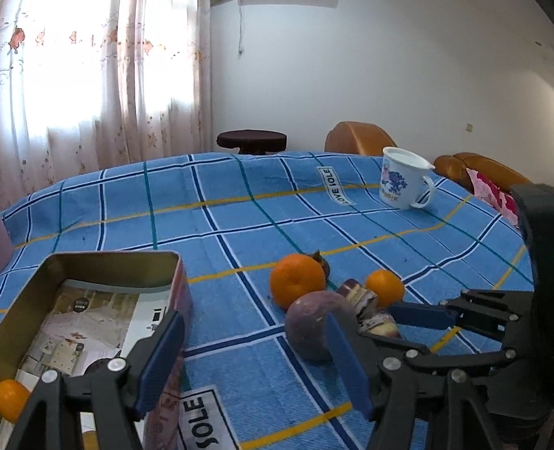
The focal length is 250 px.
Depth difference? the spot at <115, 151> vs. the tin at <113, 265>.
About 926 millimeters further away.
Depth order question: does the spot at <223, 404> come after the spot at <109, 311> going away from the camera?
No
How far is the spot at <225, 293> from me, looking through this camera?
Somewhere near 214 millimeters.
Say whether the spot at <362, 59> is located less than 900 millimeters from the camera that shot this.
No
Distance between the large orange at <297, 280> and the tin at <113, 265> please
161 millimeters or so.
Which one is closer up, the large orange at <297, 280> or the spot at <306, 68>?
The large orange at <297, 280> is the nearer one.
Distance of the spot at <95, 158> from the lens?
It's 1017 millimeters away.
